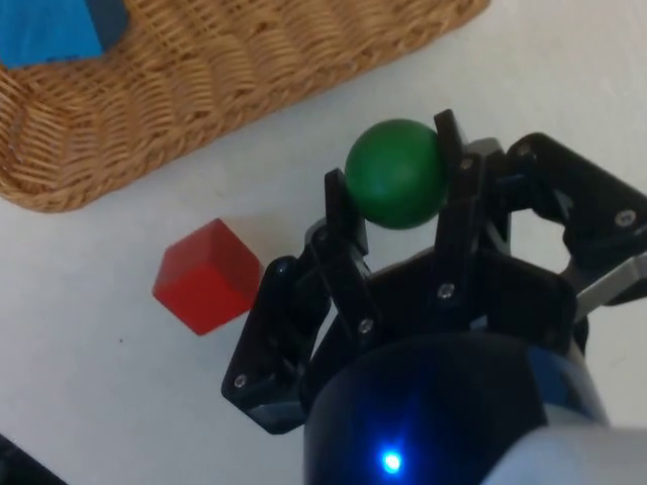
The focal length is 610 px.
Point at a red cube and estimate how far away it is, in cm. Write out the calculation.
Location: (207, 282)
Endpoints: (173, 312), (244, 245)
Span in the image = √((244 - 173)² + (312 - 245)²) = 98 px
Real span ≈ 6.7 cm
Depth = focal length · real span / span in the image = 610 · 6.7 / 98 = 41.7 cm
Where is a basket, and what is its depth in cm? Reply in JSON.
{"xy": [198, 68], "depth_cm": 33.4}
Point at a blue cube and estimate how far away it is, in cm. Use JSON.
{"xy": [41, 30], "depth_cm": 28.0}
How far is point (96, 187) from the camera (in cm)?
34.1
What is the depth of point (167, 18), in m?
0.331
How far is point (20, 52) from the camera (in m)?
0.285
